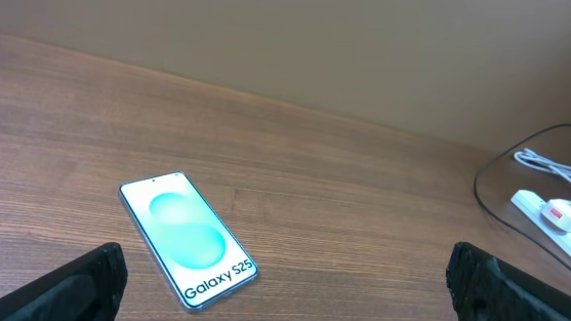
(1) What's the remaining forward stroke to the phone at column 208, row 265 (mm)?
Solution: About 133 millimeters along the axis.
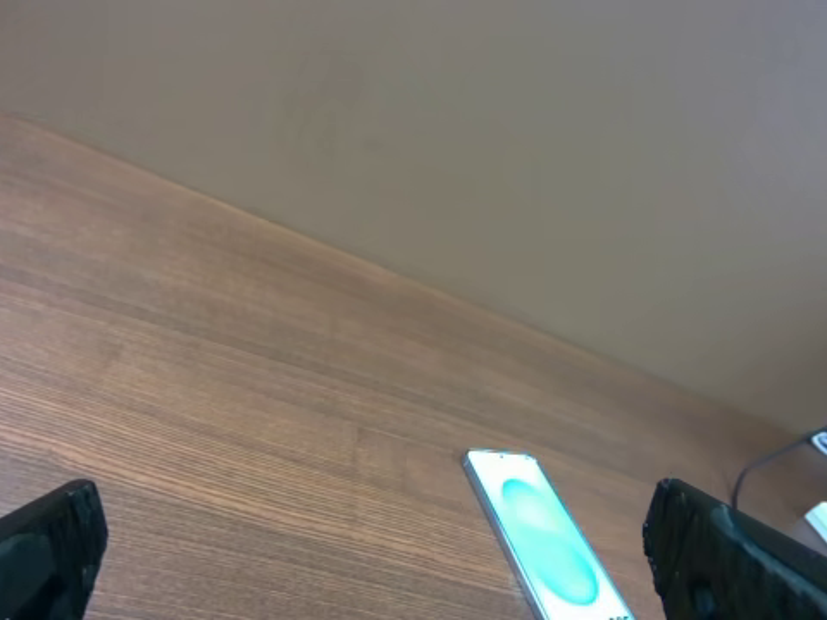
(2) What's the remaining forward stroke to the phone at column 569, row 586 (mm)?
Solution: About 161 millimeters along the axis.
